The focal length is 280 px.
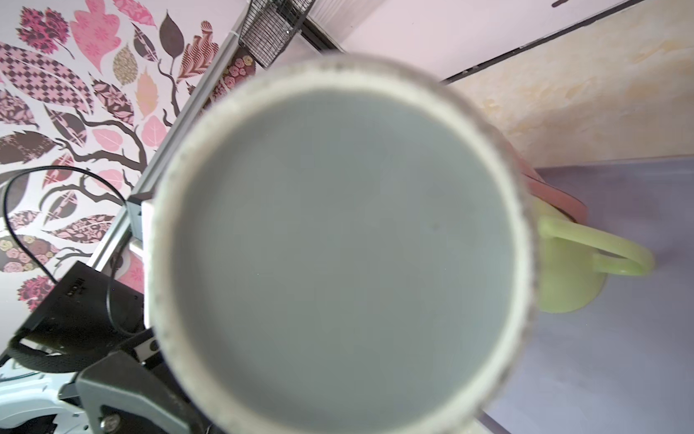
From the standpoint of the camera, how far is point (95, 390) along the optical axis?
13.1 cm

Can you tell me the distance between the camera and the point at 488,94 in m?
0.529

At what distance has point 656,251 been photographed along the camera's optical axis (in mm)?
249

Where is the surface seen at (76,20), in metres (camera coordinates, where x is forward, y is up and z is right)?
(0.554, 0.395, -0.587)

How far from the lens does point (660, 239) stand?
25.1 cm

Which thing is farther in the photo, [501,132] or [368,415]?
[501,132]

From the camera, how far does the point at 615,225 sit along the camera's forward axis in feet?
0.917

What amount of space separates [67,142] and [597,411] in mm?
926

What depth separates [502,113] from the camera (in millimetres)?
478

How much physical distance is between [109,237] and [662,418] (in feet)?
2.851

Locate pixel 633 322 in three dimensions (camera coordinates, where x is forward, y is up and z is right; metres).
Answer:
(0.241, -0.078, 0.229)

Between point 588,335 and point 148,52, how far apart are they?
2.933ft

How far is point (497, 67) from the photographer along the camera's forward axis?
0.545 metres

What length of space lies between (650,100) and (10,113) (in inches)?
40.97

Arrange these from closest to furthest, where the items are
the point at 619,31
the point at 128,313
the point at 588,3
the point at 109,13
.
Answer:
the point at 128,313, the point at 619,31, the point at 588,3, the point at 109,13

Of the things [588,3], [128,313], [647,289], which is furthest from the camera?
[588,3]

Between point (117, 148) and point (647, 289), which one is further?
point (117, 148)

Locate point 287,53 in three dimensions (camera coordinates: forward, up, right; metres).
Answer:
(0.765, 0.430, -0.171)

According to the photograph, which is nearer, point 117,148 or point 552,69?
point 552,69

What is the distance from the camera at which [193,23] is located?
652mm

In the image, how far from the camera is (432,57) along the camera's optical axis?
658 millimetres

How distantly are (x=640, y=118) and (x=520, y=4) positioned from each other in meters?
0.291

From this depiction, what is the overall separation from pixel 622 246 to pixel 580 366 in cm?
10.1
